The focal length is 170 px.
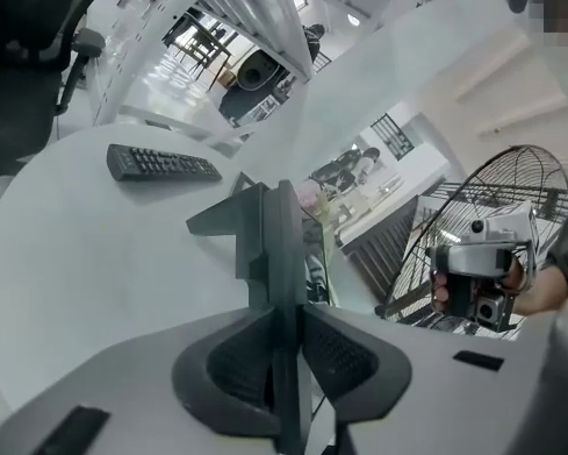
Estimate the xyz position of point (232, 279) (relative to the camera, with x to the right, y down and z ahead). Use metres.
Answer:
(-0.057, 0.059, 0.189)

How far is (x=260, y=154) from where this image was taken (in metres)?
0.583

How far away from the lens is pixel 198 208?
0.206m

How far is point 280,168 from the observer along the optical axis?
0.585 meters

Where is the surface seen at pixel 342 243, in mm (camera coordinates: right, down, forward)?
(784, 225, 2306)

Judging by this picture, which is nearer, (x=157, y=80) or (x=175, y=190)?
(x=175, y=190)

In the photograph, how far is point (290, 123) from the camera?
0.530m

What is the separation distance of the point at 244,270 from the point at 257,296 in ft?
0.065

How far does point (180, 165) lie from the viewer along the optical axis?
197 mm

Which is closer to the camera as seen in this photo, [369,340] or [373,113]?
[369,340]

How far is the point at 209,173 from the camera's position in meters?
0.251

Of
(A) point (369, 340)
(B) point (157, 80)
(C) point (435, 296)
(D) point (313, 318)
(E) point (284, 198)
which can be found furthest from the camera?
(B) point (157, 80)

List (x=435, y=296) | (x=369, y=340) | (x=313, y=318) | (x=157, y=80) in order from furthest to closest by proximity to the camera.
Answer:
(x=157, y=80) → (x=435, y=296) → (x=313, y=318) → (x=369, y=340)

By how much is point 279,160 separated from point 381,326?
58.1 cm

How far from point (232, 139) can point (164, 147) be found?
42.8cm

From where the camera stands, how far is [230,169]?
33.4 centimetres

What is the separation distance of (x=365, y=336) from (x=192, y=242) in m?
0.172

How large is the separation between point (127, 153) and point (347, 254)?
2536mm

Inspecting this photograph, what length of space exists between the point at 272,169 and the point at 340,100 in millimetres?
328

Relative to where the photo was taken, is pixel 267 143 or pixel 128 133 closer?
pixel 128 133

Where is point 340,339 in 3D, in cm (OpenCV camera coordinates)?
(2.6, 5.3, 7.3)

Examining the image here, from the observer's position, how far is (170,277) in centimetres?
13.3

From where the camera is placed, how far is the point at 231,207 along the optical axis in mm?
133
